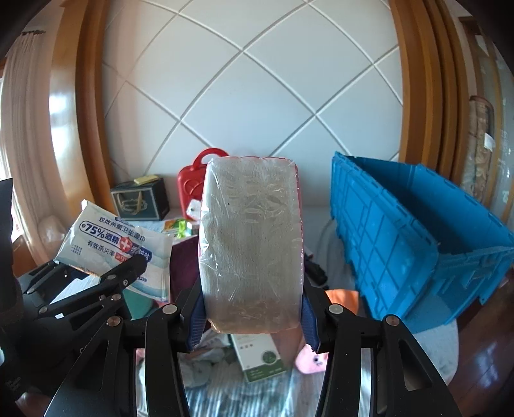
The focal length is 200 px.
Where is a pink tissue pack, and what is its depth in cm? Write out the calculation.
Position in the image: (252, 244)
Opposite edges: (199, 245), (303, 245)
Apparent span = 303 - 199 = 104 px
Physical span: about 5.1 cm
Depth = focal length * physical span / apparent span = 200 * 5.1 / 104 = 9.8 cm
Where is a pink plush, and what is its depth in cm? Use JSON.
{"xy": [308, 356], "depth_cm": 28.8}
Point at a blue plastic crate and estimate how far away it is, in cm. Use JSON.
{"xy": [418, 244], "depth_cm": 19.1}
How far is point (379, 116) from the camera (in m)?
0.690
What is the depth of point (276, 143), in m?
0.799
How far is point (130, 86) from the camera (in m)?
0.618
